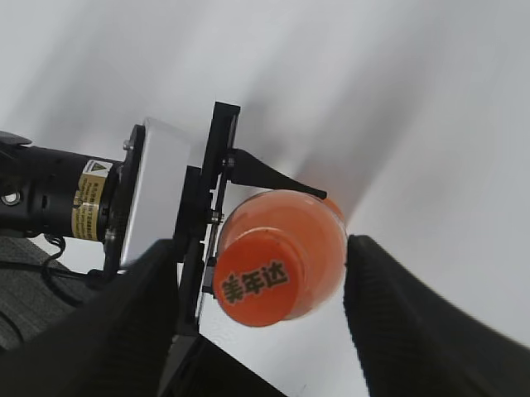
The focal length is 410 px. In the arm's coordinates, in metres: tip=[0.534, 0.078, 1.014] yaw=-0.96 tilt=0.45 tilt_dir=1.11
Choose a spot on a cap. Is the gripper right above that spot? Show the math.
Cap: pixel (257, 278)
Spot straight below the gripper: (269, 261)
Offset right in the image ≈ -0.004 m
Offset up in the image ≈ -0.006 m
Image right, in the arm's axes = (cos(yaw), sin(yaw)) = (cos(-0.96), sin(-0.96)) = (0.574, -0.819)
Image up, in the arm's axes = (-sin(yaw), cos(yaw)) = (0.819, 0.574)
Move = offset right × image right + offset up × image up = -0.004 × (0.574, -0.819) + (-0.006) × (0.819, 0.574) = (-0.007, 0.000) m
Target = tip + move = (0.534, 0.078) + (-0.007, 0.000) = (0.527, 0.078) m
Length of the move = √((-0.007)² + 0.000²) = 0.007 m
Lined up (within 0.02 m)? 0.007 < 0.02, so yes
